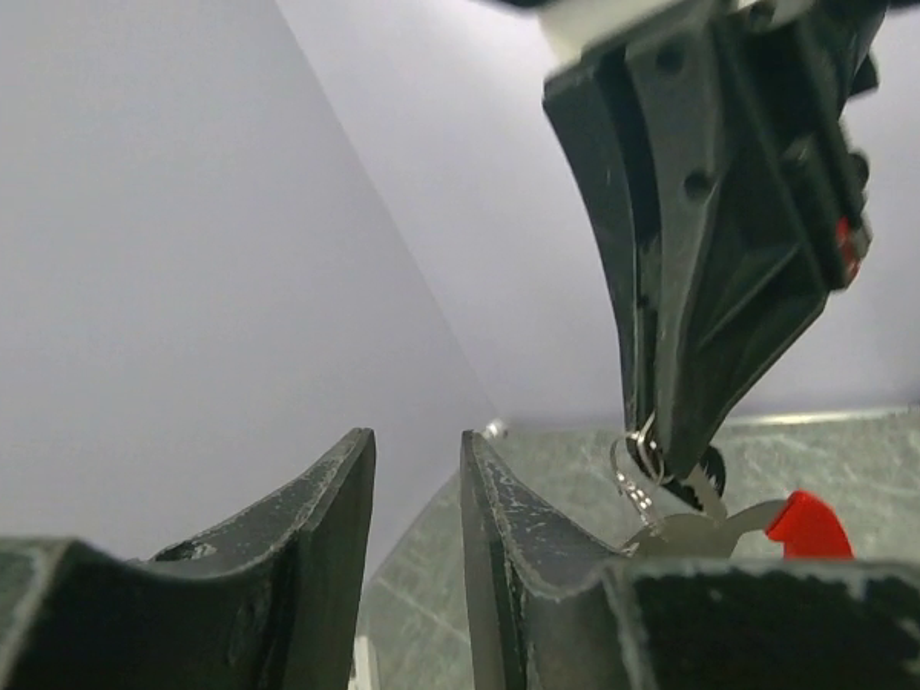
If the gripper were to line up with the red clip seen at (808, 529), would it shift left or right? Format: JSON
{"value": "right"}
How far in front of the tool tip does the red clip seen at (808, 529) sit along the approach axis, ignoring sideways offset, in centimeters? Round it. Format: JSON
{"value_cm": 1}
